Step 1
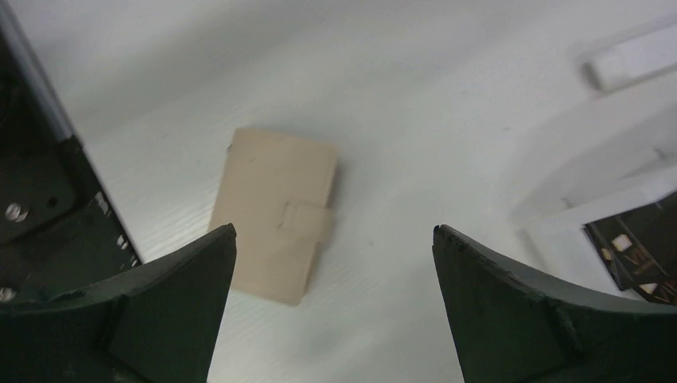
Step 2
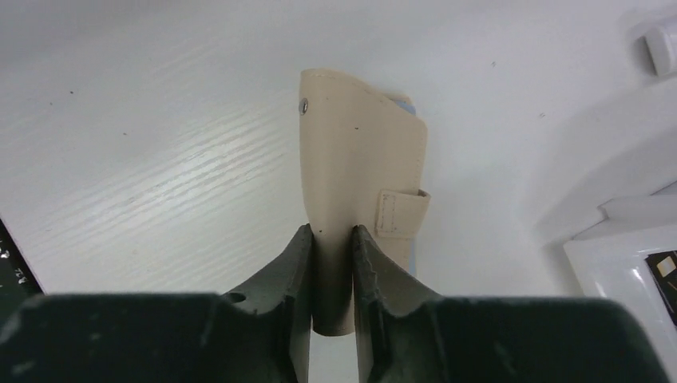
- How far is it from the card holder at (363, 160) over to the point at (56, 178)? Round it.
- Approximately 15 cm.
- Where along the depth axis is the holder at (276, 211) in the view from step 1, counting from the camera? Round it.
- Approximately 22 cm.
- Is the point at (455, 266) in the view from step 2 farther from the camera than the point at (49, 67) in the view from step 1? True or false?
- False.
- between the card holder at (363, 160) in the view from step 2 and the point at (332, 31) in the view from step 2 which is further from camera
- The point at (332, 31) in the view from step 2.
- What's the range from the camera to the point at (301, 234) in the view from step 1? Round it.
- Approximately 22 cm.
